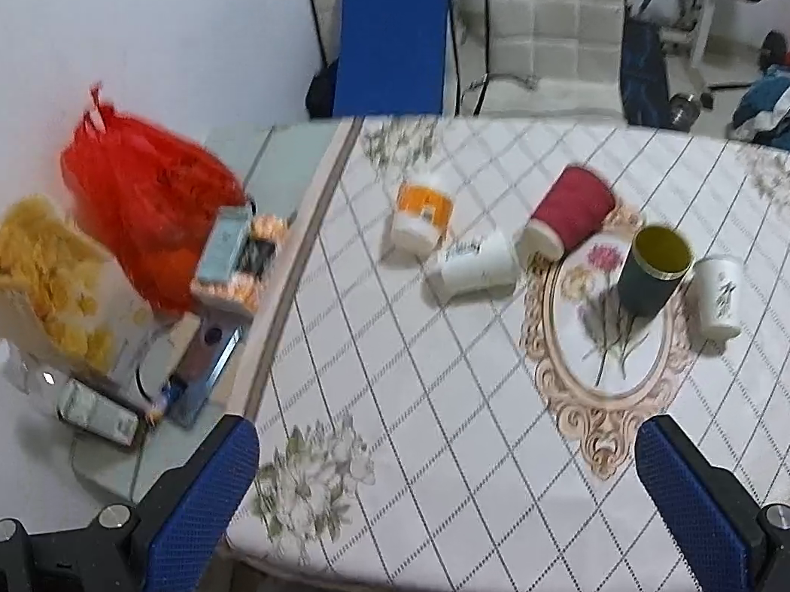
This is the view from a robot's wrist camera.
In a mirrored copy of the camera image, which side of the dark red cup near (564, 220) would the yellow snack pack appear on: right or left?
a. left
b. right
b.
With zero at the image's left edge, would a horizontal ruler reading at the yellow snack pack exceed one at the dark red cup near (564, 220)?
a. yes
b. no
b.
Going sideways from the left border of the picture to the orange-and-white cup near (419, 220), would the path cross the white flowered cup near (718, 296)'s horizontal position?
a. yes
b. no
b.
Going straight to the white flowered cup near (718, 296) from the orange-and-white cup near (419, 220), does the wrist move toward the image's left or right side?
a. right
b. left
a.
